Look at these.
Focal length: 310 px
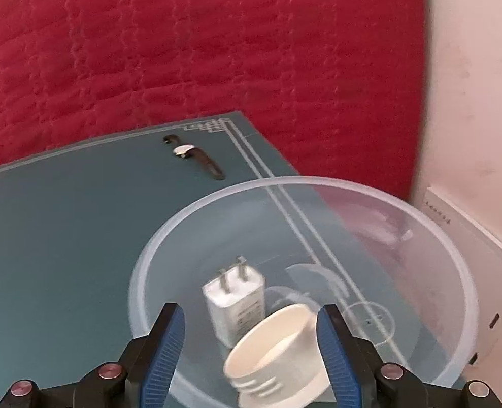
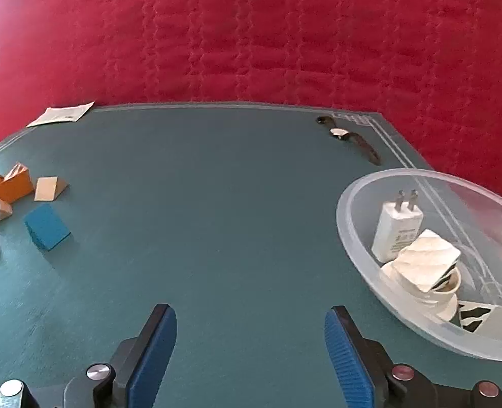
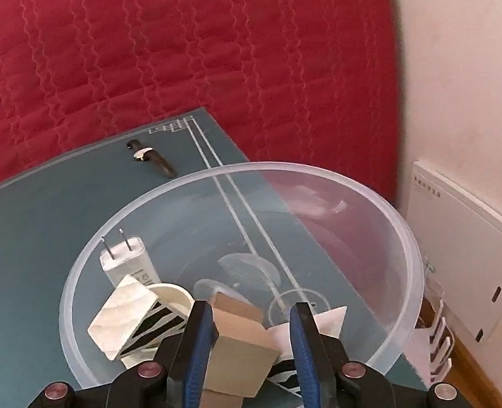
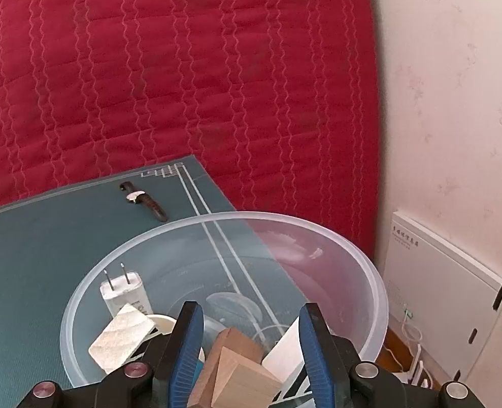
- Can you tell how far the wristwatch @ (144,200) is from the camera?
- The camera depth at the wristwatch @ (144,200) is 408 mm.
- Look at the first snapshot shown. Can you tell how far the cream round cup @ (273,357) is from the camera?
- The camera is separated from the cream round cup @ (273,357) by 132 mm.
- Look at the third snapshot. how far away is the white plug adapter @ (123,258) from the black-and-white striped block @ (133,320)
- From the black-and-white striped block @ (133,320) to the white plug adapter @ (123,258) it is 51 mm.
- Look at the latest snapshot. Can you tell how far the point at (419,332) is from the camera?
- Relative to the camera, the point at (419,332) sits at a depth of 736 mm.
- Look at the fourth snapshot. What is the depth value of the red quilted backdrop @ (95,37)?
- The depth of the red quilted backdrop @ (95,37) is 500 mm.
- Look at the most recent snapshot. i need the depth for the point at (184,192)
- Along the camera's viewing axis, the point at (184,192) is 460 mm out.
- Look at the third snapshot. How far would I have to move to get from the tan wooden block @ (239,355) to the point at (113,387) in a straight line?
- The 3D distance between the tan wooden block @ (239,355) and the point at (113,387) comes to 61 mm.
